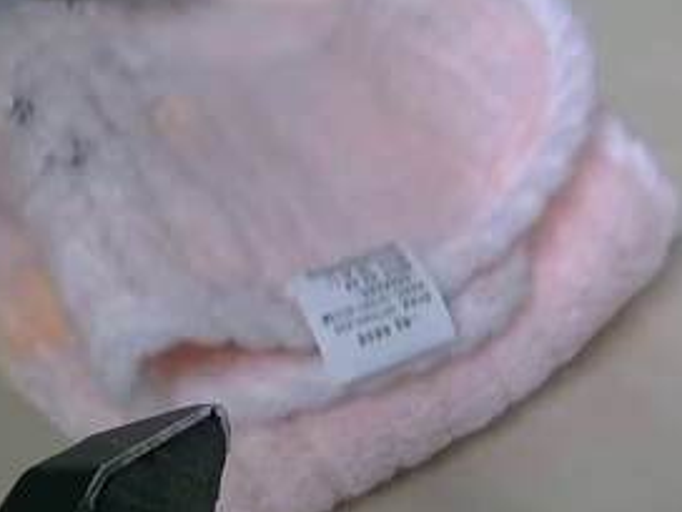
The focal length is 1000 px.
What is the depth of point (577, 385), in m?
0.198
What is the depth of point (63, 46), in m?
0.202
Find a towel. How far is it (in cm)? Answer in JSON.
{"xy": [126, 181], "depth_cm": 18.0}
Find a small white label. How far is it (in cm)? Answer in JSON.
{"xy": [377, 312], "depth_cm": 17.9}
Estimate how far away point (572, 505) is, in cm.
18.0
